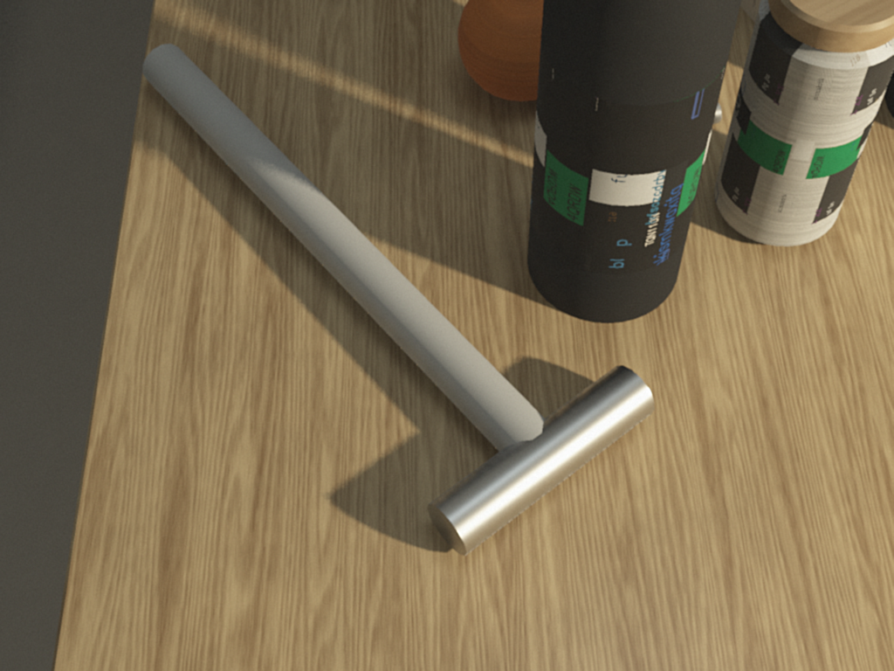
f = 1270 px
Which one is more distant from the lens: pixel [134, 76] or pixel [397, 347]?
pixel [134, 76]
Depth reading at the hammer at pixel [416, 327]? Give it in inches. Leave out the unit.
23.2
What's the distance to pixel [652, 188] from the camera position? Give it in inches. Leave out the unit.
21.1
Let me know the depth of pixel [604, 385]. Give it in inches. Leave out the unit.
22.4
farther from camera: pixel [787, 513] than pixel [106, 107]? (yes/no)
No
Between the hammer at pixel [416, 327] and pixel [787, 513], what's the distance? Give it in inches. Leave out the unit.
7.3
